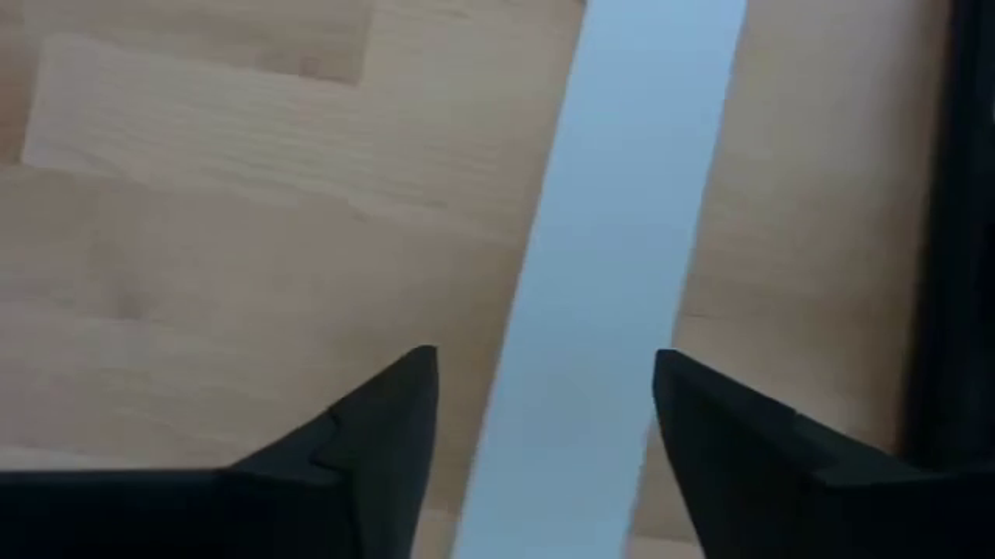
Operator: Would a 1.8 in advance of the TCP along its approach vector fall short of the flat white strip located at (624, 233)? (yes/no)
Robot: yes
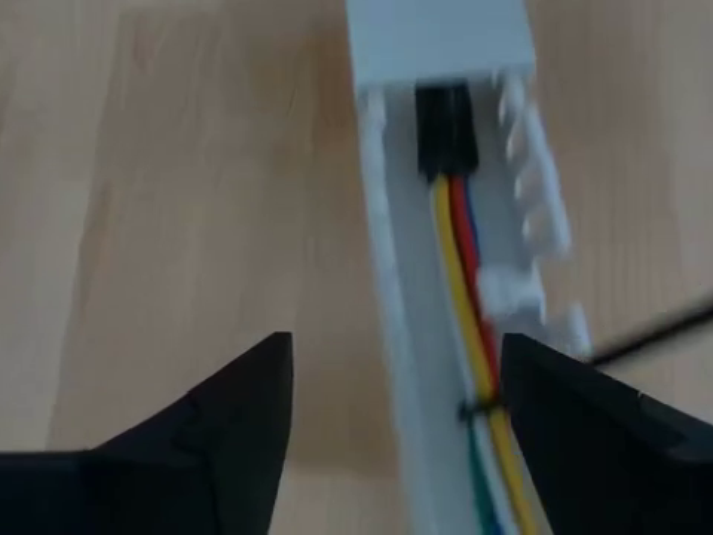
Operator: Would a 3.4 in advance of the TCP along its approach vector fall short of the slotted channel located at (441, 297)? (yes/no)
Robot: no
